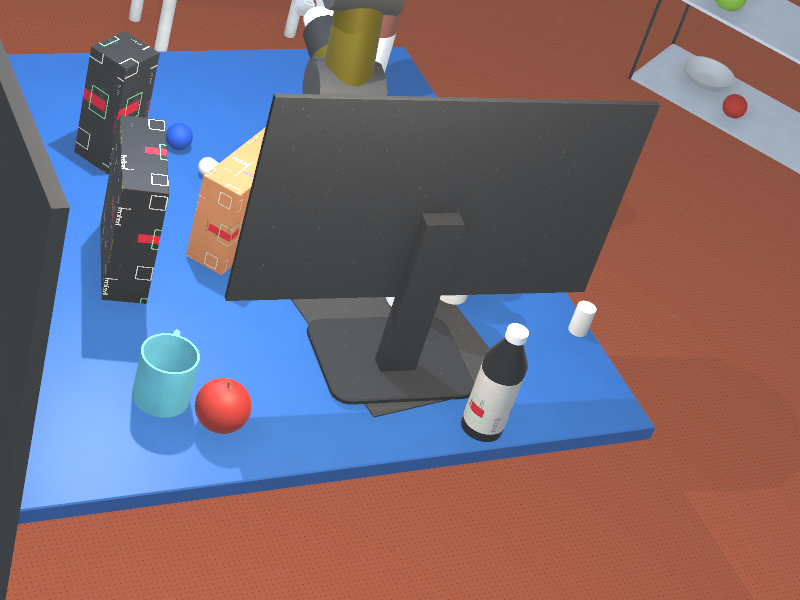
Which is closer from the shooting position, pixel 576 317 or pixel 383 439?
pixel 383 439

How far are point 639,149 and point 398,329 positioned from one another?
415mm

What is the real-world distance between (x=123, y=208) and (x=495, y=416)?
584 millimetres

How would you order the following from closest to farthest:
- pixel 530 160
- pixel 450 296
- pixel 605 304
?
1. pixel 530 160
2. pixel 450 296
3. pixel 605 304

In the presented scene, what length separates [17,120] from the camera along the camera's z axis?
2.020 meters

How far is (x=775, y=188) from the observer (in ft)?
14.594

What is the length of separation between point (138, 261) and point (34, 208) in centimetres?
55.5

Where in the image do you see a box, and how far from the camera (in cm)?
(114, 94), 270.4 cm

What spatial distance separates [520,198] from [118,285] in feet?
1.899

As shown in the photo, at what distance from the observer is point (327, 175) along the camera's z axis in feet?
7.657

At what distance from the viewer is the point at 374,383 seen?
255.8 cm

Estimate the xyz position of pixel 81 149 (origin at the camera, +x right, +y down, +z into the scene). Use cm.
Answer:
(-49.1, -23.2, 279.9)

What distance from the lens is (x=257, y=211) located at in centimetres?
233.9

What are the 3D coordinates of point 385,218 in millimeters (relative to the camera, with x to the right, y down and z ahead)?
(-19, -109, 2417)

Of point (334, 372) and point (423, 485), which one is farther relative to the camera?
point (423, 485)

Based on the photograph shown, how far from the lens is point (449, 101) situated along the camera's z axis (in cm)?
231.2

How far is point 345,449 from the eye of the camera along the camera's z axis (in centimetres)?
246.2

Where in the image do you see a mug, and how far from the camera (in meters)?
(165, 375), 2.374 meters

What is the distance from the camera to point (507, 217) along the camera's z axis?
248.7cm
